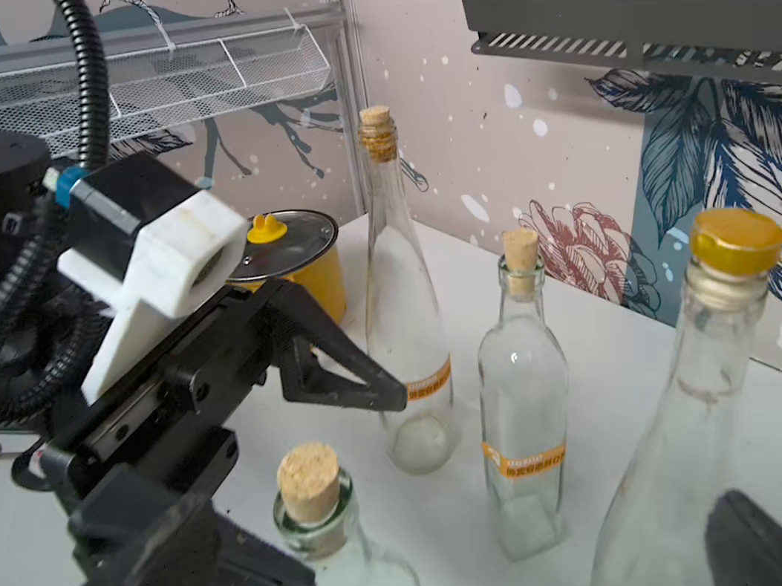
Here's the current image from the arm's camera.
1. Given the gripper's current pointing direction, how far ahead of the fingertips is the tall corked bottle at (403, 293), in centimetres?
About 28.2cm.
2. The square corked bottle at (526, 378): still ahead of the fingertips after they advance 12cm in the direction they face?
yep
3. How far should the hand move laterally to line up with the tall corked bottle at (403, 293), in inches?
Probably 2.0in to the left.
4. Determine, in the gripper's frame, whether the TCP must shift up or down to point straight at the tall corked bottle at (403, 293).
In the gripper's frame, pointing straight at the tall corked bottle at (403, 293) requires the gripper to move down.
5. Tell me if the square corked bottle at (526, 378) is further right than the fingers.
yep
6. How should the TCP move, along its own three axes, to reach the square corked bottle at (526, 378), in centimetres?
You'd move 4.0cm to the right, 14.1cm down and 19.4cm forward.
